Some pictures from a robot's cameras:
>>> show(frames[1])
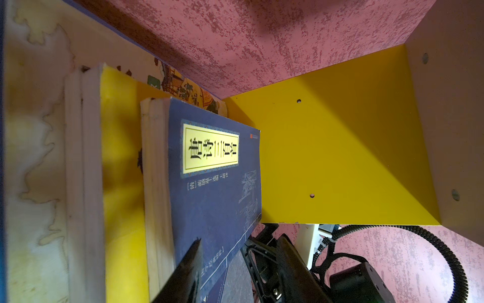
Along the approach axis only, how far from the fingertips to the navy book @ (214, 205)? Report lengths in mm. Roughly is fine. 50 mm.
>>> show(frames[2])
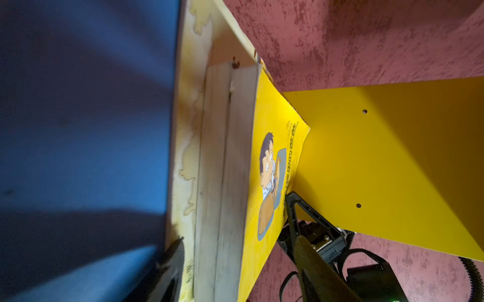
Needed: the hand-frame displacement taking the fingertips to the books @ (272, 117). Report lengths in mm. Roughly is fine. Right: 24 mm, then up: 53 mm, then forward: 54 mm.
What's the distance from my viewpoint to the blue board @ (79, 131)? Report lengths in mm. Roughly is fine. 58 mm.
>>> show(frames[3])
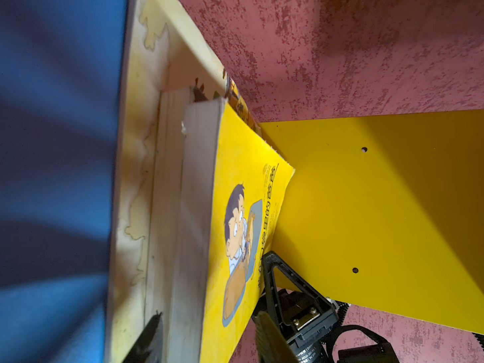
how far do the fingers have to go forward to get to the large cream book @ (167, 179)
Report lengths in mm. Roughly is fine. 41 mm.
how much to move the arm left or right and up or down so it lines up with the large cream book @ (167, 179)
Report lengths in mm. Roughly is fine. Left: 19 mm, then up: 46 mm.
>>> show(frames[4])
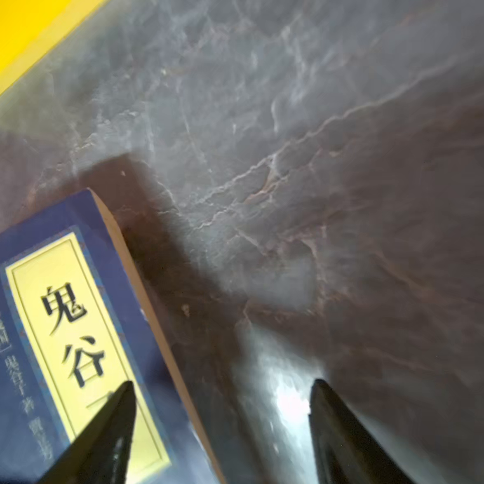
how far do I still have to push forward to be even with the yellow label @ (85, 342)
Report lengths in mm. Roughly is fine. 19 mm.
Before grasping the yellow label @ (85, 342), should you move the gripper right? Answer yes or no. No.
